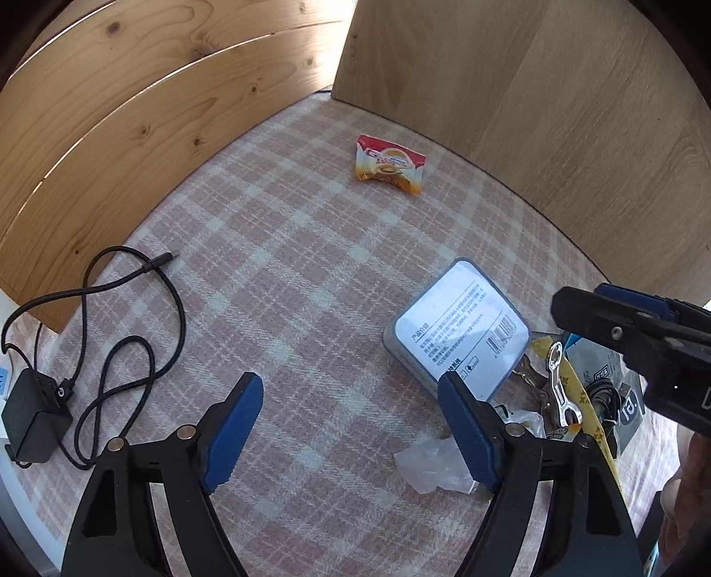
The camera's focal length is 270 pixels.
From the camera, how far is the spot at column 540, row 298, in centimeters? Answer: 18.0cm, roughly.
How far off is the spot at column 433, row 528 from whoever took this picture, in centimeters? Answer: It's 11.0cm away.
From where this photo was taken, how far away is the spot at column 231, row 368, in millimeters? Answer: The depth is 134mm.
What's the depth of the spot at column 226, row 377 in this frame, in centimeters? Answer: The depth is 13.1cm.
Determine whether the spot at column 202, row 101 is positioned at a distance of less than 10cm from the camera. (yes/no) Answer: No
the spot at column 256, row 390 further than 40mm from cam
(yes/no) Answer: Yes
